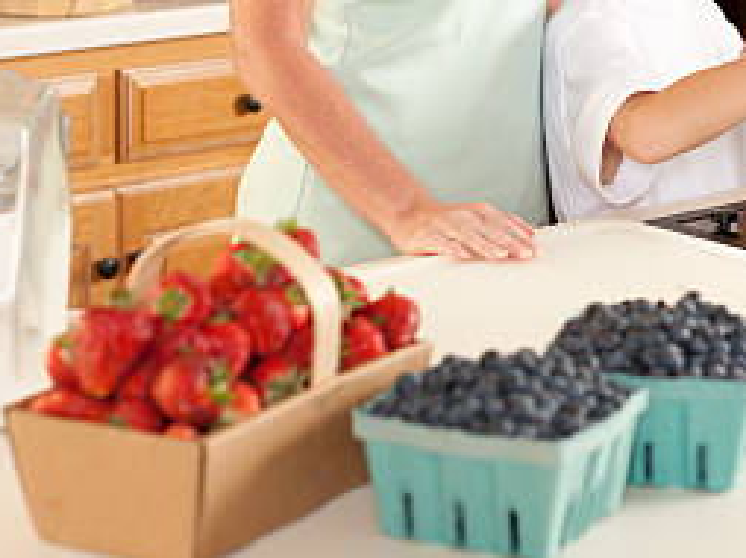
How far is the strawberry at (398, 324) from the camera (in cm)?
129.7
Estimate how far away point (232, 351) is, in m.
1.174
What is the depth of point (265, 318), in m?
1.205
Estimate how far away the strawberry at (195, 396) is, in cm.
114.5
